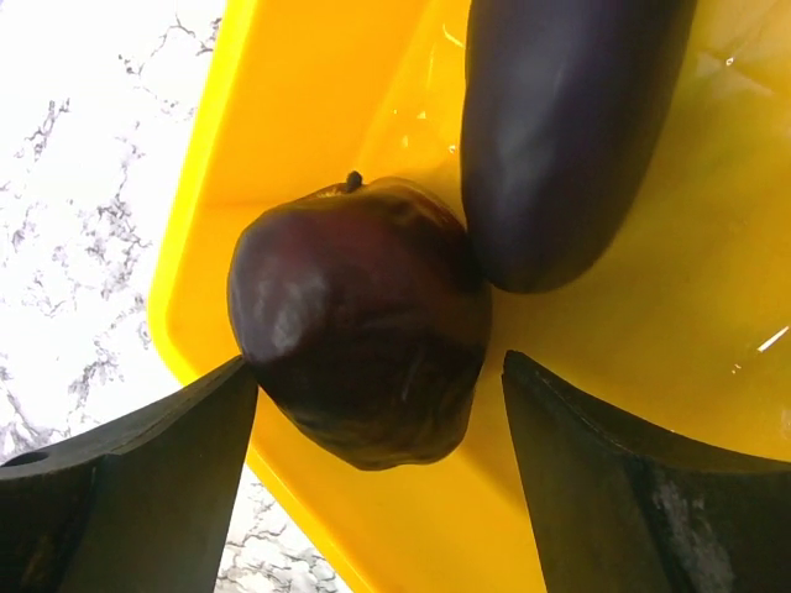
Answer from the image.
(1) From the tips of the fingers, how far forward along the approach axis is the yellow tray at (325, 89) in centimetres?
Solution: 5.9 cm.
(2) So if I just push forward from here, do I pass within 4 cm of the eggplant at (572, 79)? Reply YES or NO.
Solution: NO.
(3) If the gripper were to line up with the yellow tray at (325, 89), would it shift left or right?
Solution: Left.
